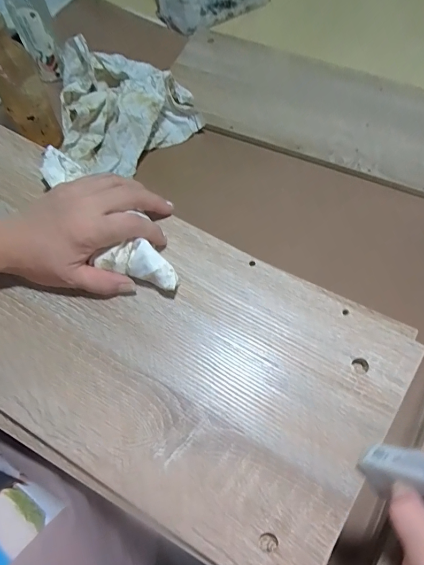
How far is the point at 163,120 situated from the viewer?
2.405 feet

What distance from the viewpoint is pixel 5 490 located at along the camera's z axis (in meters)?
0.229

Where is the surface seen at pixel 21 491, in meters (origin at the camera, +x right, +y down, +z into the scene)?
(-0.136, 0.150, 0.236)

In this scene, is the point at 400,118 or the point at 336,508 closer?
the point at 336,508

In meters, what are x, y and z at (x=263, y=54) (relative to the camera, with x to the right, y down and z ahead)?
(0.100, -0.423, 0.813)

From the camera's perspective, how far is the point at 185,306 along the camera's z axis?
33.5cm

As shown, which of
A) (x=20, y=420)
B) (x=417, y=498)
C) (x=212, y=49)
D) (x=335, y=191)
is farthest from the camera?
(x=212, y=49)

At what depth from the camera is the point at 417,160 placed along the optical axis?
690mm

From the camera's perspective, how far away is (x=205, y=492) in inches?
10.18

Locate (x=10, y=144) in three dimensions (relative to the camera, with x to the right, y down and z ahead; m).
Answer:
(-0.217, -0.140, 0.431)

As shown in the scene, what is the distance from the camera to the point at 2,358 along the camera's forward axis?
0.314 m

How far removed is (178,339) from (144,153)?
484 millimetres

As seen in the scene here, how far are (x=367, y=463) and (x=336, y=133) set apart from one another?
1.995ft

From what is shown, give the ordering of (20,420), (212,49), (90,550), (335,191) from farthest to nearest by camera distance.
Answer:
(212,49) > (335,191) > (20,420) > (90,550)

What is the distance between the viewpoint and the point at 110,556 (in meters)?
0.260

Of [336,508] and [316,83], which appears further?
[316,83]

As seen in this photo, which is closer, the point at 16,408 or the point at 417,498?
the point at 417,498

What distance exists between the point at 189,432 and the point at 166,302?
0.119m

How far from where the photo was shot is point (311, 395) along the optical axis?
0.962 feet

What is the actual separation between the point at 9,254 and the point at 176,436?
8.19 inches

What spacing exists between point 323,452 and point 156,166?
1.924ft

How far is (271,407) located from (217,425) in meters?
0.047

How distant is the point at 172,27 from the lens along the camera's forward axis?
0.887 m
